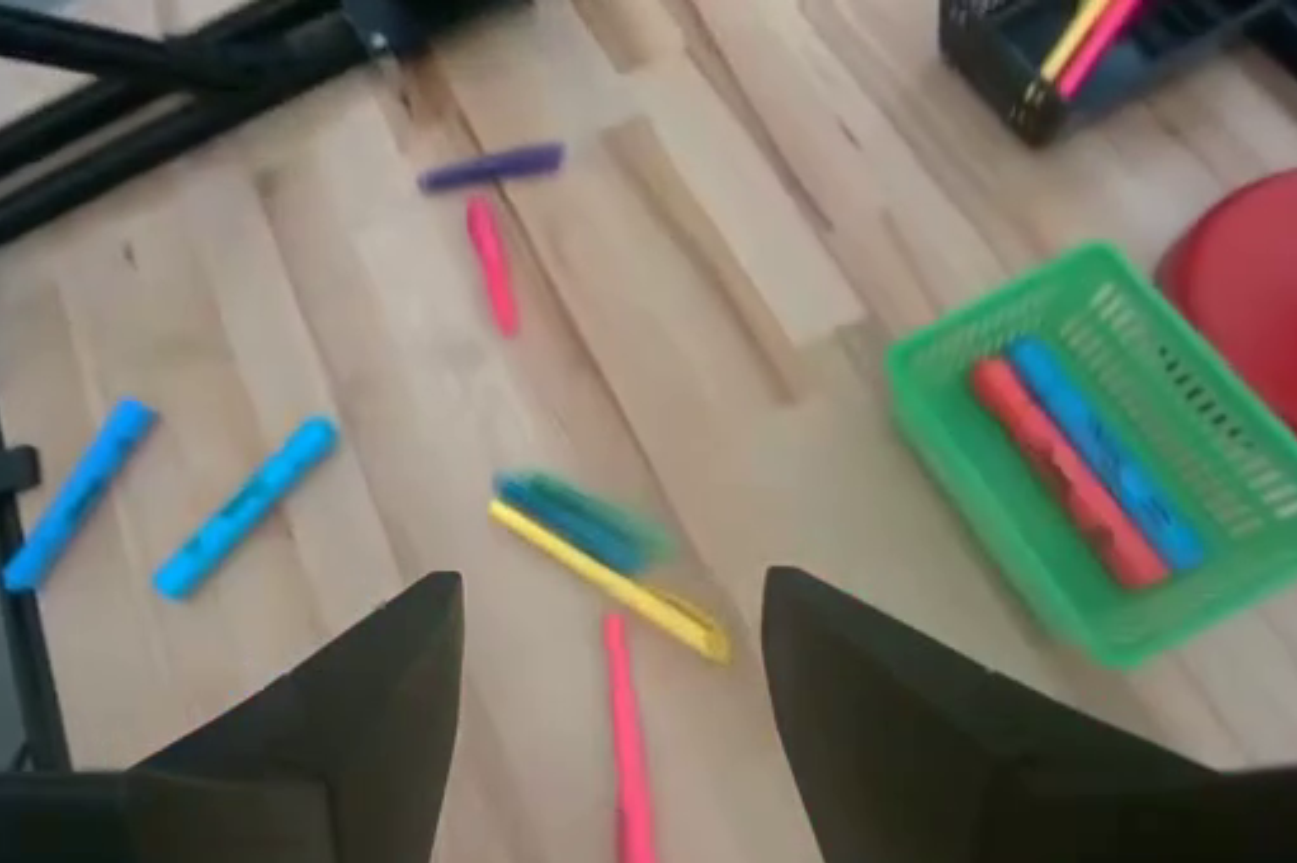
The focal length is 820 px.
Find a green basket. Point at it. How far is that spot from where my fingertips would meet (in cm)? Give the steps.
Where the fingertips would meet: at (620, 603), depth ≈ 10.9 cm
Green basket: at (1196, 432), depth ≈ 34.6 cm
Forward = object depth - fingertip depth = 34.6 - 10.9 = 23.7 cm
Right of the fingertips ≈ 26.9 cm
Down from the fingertips ≈ -3.1 cm
Distance = √(forward² + right² + down²) = √(23.7² + 26.9² + (-3.1)²) = 36.0 cm
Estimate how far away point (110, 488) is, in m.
0.468
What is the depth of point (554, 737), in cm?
38.4
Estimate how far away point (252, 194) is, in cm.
51.7
